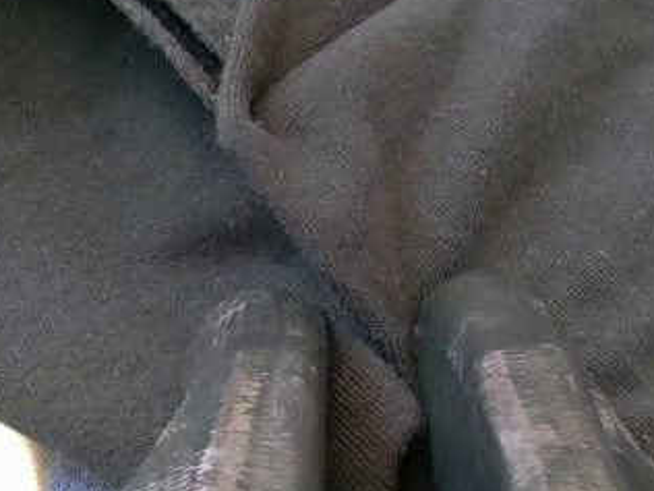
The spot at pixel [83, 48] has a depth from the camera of 5 inches.
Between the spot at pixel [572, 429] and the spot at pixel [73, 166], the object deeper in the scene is the spot at pixel [73, 166].
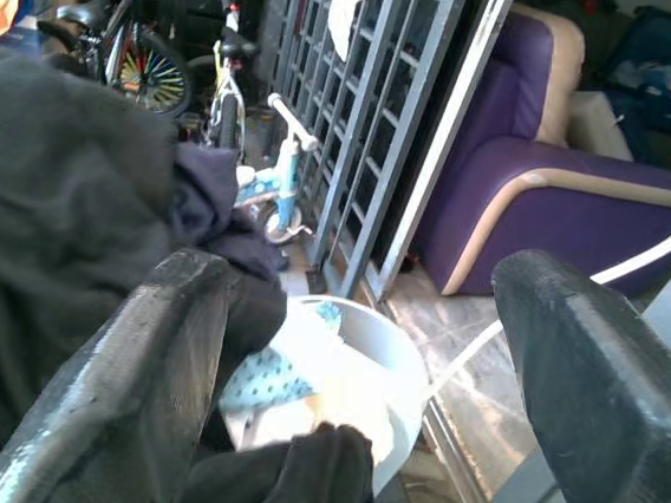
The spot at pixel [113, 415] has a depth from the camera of 2 inches.
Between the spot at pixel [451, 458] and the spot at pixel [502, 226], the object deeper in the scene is the spot at pixel [502, 226].
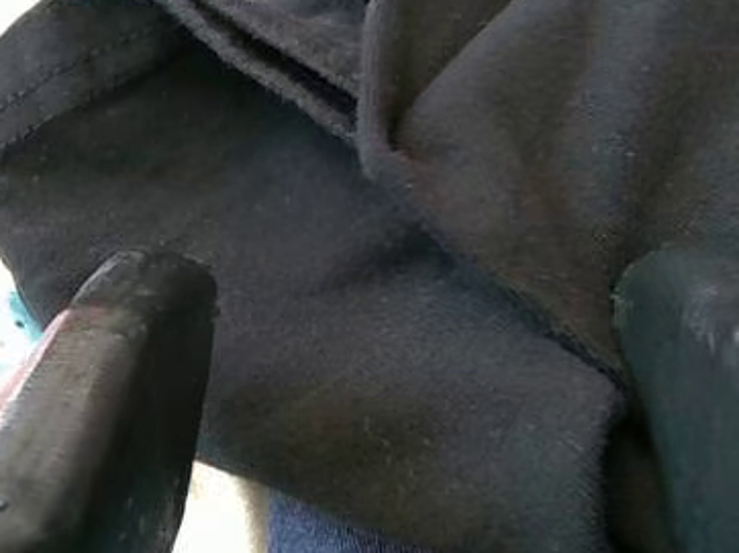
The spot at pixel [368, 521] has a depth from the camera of 4 inches.
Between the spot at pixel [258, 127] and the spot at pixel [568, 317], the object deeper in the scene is the spot at pixel [258, 127].
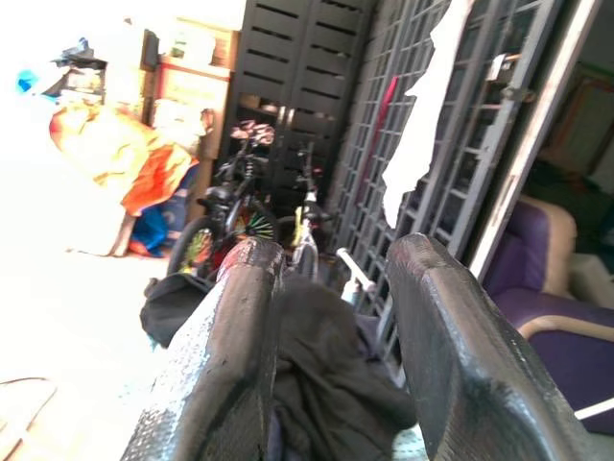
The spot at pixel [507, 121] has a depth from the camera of 38 inches.
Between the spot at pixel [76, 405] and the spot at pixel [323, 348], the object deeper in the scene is the spot at pixel [76, 405].
